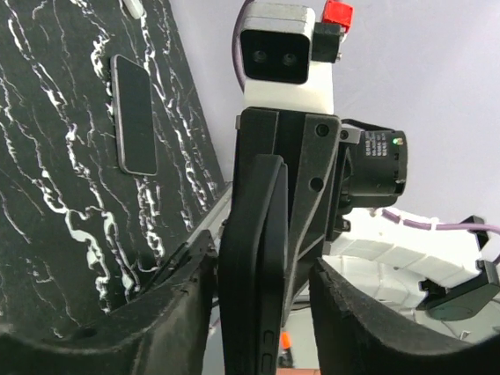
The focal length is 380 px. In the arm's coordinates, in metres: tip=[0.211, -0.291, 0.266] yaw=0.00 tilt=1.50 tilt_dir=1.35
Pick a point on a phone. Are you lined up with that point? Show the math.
Phone: at (251, 290)
Where the gripper would land if lowered vertically: left of the picture
Offset right in the picture ≈ -0.028 m, ignoring height (the point only appears right of the landing spot because of the viewpoint)
Offset up in the picture ≈ -0.021 m
Picture right, in the arm's axes = (cos(yaw), sin(yaw)) = (cos(0.00), sin(0.00)) = (1.000, 0.000)
Picture up, in the arm's axes = (-sin(yaw), cos(yaw)) = (0.000, 1.000)
Move = offset right × picture right + offset up × picture up = -0.028 × (1.000, 0.000) + (-0.021) × (0.000, 1.000) = (-0.028, -0.021) m
Goal = tip + move = (0.211, -0.291) + (-0.028, -0.021) = (0.183, -0.312) m
Distance to move = √((-0.028)² + (-0.021)²) = 0.035 m
Lined up (within 0.02 m)? 0.035 ≥ 0.02, so no
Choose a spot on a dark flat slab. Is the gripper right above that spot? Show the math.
Dark flat slab: at (135, 114)
Where the gripper would land if lowered vertically: left of the picture
Offset right in the picture ≈ 0.177 m
Offset up in the picture ≈ 0.286 m
Picture right, in the arm's axes = (cos(yaw), sin(yaw)) = (cos(0.00), sin(0.00)) = (1.000, 0.000)
Picture up, in the arm's axes = (-sin(yaw), cos(yaw)) = (0.000, 1.000)
Move = offset right × picture right + offset up × picture up = 0.177 × (1.000, 0.000) + 0.286 × (0.000, 1.000) = (0.177, 0.286) m
Goal = tip + move = (0.211, -0.291) + (0.177, 0.286) = (0.388, -0.005) m
Distance to move = √(0.177² + 0.286²) = 0.336 m
Lined up (within 0.02 m)? 0.336 ≥ 0.02, so no
